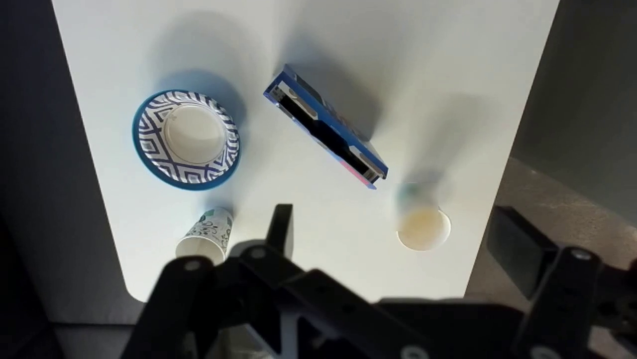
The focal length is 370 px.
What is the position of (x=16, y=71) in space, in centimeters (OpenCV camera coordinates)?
(-71.6, -25.7, 86.0)

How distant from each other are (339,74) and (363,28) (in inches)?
3.09

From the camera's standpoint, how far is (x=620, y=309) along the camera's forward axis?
112 millimetres

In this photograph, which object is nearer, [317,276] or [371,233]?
[317,276]

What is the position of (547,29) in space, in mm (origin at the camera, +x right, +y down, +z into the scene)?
(343, -229, 553)

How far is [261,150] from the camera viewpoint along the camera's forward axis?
0.66m

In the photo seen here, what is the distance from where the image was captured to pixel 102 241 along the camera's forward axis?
1097 mm

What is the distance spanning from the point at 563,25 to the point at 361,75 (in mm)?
758

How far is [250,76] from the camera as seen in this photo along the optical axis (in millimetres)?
601

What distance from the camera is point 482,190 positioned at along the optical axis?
685 millimetres

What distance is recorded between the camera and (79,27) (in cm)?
57.4

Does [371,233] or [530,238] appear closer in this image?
[530,238]

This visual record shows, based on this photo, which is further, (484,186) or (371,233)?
(371,233)

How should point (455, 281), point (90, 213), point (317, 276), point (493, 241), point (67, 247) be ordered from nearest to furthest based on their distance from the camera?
point (317, 276) → point (493, 241) → point (455, 281) → point (90, 213) → point (67, 247)

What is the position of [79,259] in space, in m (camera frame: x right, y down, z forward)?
(-0.748, 0.245, 1.134)

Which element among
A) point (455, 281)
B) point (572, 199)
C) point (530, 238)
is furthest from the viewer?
point (572, 199)

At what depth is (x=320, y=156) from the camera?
66.4 centimetres

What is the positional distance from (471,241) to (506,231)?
64.8 cm

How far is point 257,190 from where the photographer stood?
702 mm

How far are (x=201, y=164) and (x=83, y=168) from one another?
56.2cm

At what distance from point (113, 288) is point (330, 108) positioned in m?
1.05

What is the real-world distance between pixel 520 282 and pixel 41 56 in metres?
1.05

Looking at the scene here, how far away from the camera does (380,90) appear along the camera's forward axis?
1.982 ft
